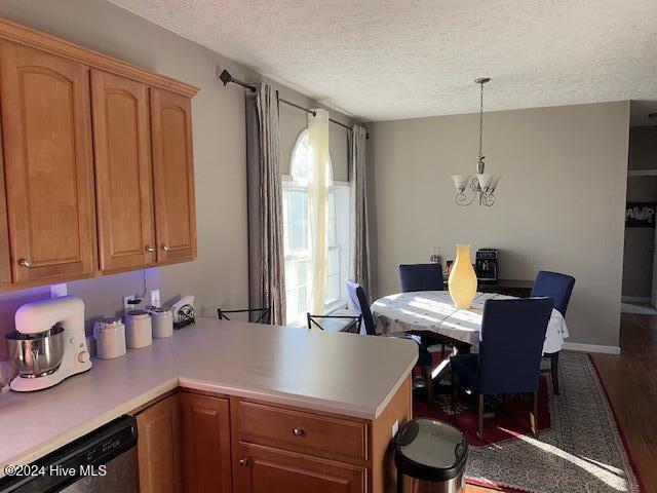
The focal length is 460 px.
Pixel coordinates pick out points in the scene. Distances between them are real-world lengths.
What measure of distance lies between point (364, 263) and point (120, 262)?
3.86m

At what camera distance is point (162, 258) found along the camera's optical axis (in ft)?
7.55

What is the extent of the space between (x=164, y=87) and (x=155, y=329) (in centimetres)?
125

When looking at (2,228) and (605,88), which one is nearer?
(2,228)

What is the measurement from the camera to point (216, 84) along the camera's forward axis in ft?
10.2

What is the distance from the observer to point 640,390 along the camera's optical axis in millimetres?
4027

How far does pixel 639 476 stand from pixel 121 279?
321 centimetres

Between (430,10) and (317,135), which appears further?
(317,135)

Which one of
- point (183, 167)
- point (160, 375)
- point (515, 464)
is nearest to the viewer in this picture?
point (160, 375)

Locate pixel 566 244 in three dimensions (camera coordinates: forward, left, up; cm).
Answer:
(515, -265, 2)

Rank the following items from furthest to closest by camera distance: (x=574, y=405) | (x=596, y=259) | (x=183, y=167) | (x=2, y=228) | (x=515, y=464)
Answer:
(x=596, y=259)
(x=574, y=405)
(x=515, y=464)
(x=183, y=167)
(x=2, y=228)

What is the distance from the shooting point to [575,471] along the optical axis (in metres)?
2.81

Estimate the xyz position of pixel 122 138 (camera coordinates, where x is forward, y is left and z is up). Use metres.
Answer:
(2.04, 0.91, 0.48)

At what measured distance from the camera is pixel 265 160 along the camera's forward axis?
342 centimetres

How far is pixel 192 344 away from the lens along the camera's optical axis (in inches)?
93.8

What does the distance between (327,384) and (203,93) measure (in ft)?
6.86

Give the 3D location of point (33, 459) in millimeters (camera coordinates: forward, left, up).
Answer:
(1384, 885, -639)

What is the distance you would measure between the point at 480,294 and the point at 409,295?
0.68m

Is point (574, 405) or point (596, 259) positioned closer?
point (574, 405)

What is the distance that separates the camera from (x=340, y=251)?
550 centimetres

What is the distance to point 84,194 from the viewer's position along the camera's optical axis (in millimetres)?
1854

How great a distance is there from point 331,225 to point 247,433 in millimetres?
3721

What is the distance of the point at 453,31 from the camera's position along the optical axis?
9.09ft
